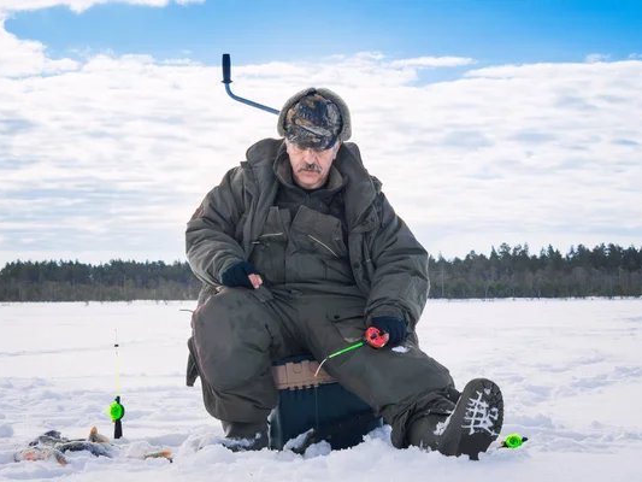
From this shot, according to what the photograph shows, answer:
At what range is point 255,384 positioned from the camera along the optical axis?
9.33 ft

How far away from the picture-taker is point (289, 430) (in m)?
2.95

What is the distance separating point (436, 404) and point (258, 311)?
817mm

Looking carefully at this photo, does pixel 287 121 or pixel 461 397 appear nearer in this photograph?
pixel 461 397

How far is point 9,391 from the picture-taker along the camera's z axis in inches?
212

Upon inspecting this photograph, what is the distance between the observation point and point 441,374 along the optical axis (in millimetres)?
2729

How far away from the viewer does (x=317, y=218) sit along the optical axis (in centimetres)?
308

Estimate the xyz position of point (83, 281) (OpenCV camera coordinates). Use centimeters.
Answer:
(-2399, 408, 7142)

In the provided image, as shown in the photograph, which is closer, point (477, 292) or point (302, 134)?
point (302, 134)

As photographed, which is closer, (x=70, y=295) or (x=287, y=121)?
(x=287, y=121)

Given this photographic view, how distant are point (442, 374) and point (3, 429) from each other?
7.70 ft

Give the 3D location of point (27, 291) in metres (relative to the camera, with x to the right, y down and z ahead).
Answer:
(-24.99, 4.25, 60.04)

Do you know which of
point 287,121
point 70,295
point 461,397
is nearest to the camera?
point 461,397

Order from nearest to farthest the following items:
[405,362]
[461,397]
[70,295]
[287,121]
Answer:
[461,397], [405,362], [287,121], [70,295]

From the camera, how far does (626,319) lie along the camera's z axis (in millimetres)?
16386

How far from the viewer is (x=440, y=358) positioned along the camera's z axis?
7723 mm

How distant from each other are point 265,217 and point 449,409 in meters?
1.13

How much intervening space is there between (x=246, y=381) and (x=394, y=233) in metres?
0.93

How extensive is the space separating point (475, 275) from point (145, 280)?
34.6 metres

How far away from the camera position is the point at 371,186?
3154 mm

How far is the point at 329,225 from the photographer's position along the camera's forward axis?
309 centimetres

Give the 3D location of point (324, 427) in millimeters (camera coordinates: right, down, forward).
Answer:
(15, 780, 2967)

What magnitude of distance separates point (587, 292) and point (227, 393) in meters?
64.5
